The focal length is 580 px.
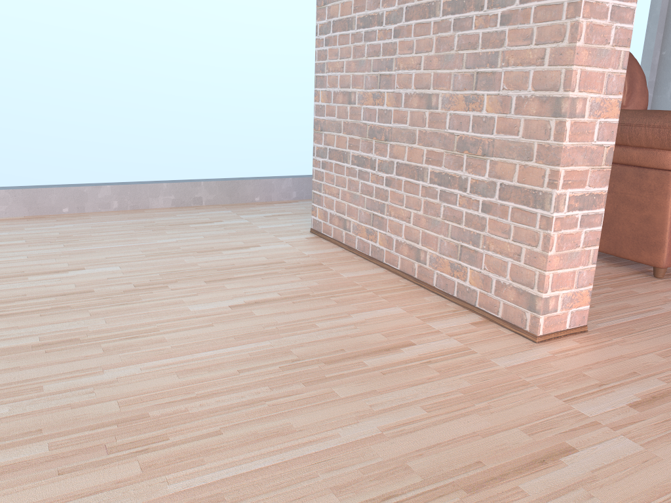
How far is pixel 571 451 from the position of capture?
43.6 inches

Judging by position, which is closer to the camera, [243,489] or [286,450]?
[243,489]

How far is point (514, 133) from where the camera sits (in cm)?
160

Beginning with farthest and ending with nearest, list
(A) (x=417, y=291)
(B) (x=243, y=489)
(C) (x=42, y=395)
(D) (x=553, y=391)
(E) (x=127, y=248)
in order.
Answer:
(E) (x=127, y=248)
(A) (x=417, y=291)
(D) (x=553, y=391)
(C) (x=42, y=395)
(B) (x=243, y=489)

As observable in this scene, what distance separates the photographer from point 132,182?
126 inches

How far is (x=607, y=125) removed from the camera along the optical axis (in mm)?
1521

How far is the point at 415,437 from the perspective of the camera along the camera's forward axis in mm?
1135

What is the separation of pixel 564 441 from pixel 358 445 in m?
0.41

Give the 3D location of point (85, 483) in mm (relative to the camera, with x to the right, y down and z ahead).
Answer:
(-418, 388, 972)

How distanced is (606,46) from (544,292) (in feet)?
2.10

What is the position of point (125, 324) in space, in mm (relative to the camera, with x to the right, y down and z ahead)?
(-589, 205, 1629)

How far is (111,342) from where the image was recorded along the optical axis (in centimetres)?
151

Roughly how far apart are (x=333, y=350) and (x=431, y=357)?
25 centimetres

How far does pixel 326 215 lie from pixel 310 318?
0.99 meters

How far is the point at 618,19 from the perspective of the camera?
1444 millimetres

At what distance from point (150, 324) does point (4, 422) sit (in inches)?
20.8

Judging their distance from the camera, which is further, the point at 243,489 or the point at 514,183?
the point at 514,183

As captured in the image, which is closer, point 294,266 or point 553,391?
point 553,391

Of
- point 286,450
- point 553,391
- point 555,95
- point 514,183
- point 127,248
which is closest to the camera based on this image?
point 286,450

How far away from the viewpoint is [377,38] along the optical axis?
214 cm

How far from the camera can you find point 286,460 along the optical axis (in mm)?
1050

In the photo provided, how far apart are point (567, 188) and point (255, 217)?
6.16ft

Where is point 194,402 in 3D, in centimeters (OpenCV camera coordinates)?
(-30, 32, 124)
